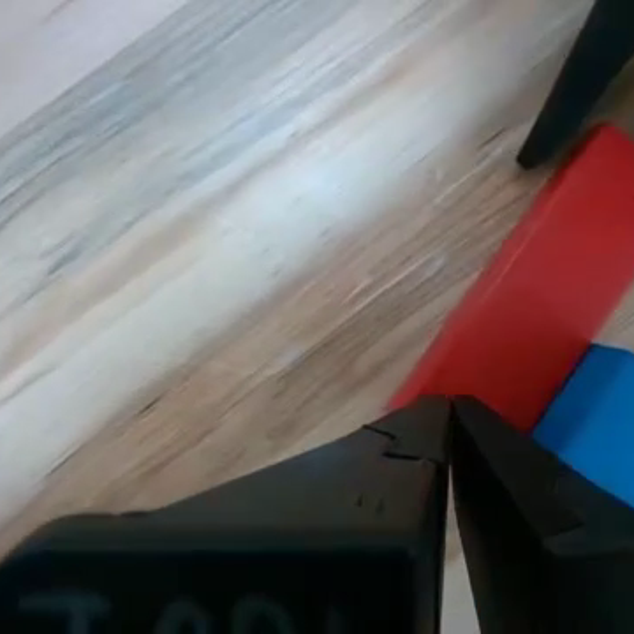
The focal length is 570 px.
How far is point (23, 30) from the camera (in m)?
0.116
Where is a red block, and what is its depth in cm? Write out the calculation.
Position in the image: (520, 328)
Opposite edges: (493, 259), (597, 331)
Apparent size = sqrt((597 - 493)^2 + (331 - 259)^2) = 126 px
Actual size: about 2.6 cm
Distance = focal length * actual size / apparent size = 570 * 2.6 / 126 = 11.8 cm
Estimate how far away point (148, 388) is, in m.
0.121
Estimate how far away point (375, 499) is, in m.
0.060
